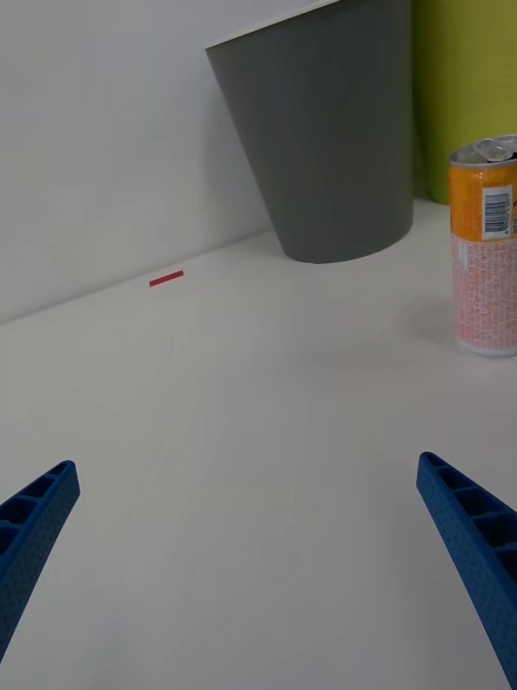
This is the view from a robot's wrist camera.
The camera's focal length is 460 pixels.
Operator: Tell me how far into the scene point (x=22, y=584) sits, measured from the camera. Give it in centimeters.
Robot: 10.7 cm, roughly.
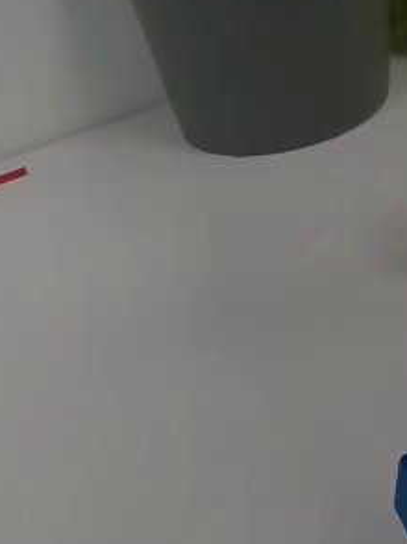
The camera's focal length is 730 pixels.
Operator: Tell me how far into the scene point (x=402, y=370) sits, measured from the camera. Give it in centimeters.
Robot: 30.3 cm, roughly.
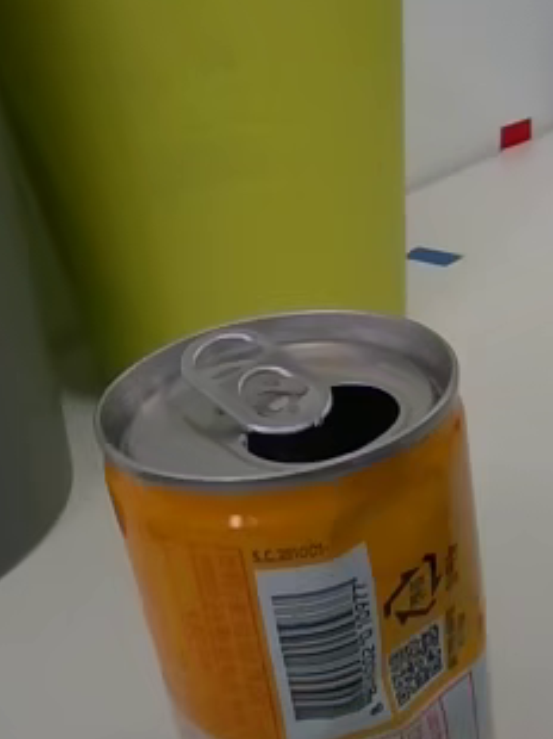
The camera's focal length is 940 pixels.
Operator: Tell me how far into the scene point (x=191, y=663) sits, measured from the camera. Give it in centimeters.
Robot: 12.9 cm, roughly.
